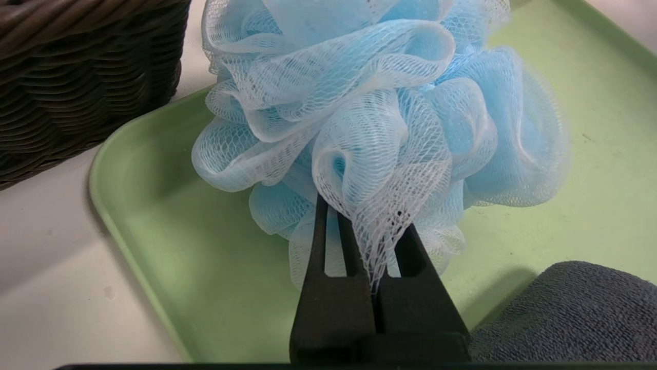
A straight line from the surface at (377, 167) to the surface at (217, 286) would be 104 mm long.
The surface at (18, 108) sits 110 mm from the camera.
For the surface at (377, 205) versus the surface at (598, 59), the deeper object is the surface at (598, 59).
The distance from the camera to the surface at (483, 318) is 163 mm.
The estimated depth of the surface at (377, 167) from the camera is 87 mm.
From where the picture was taken, the surface at (217, 286) is about 152 mm away.
The estimated depth of the surface at (645, 134) from the camera is 240 mm.
The Euclidean distance from the surface at (483, 318) to the surface at (645, 134) measures 201 mm.
